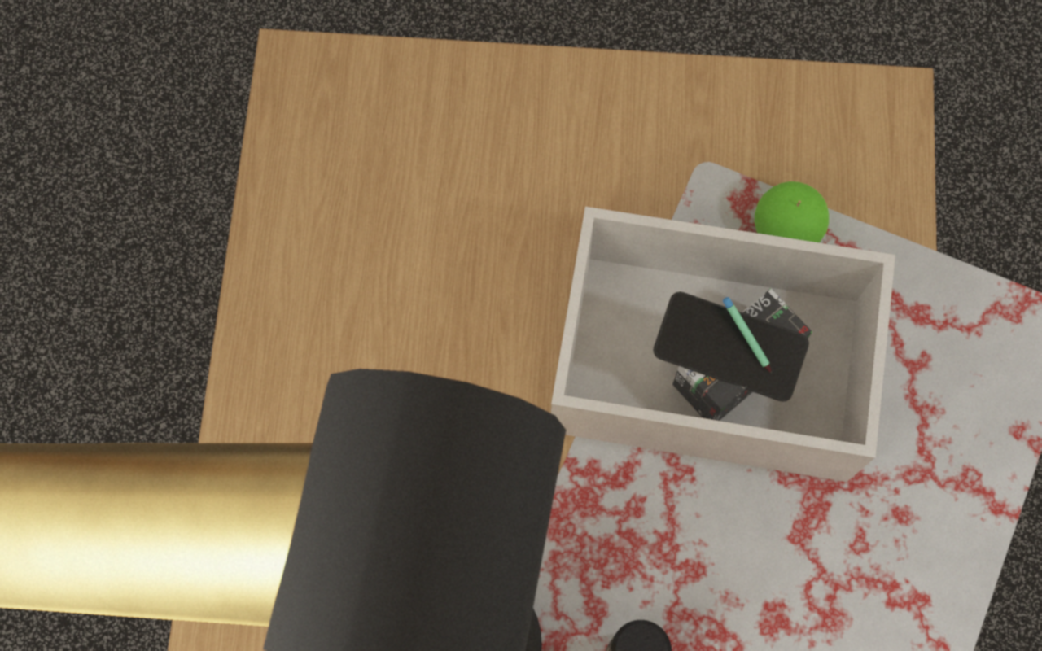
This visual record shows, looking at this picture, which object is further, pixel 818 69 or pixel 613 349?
pixel 818 69

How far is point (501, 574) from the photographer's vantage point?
1.797 ft

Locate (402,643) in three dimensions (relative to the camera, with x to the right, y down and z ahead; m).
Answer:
(-0.046, 0.124, 0.522)

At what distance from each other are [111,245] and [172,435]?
34.1 cm

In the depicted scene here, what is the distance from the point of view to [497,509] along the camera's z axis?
1.797 ft

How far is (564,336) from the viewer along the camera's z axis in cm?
126.5

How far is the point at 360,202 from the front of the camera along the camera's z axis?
1439 millimetres

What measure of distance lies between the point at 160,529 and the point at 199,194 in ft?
5.526

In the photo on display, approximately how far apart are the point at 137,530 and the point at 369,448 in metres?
0.130

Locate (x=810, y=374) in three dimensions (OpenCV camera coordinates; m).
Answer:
(0.296, 0.050, 1.371)

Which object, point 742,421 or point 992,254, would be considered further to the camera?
point 992,254

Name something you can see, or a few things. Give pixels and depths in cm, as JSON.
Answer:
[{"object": "pen", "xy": [746, 334], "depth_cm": 127.5}]

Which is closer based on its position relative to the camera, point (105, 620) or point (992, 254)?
point (105, 620)

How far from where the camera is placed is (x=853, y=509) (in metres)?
1.333

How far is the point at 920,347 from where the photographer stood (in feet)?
4.532

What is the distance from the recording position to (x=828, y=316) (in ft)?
4.559

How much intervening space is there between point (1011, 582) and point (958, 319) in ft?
2.570

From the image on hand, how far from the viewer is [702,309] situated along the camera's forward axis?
1289 mm
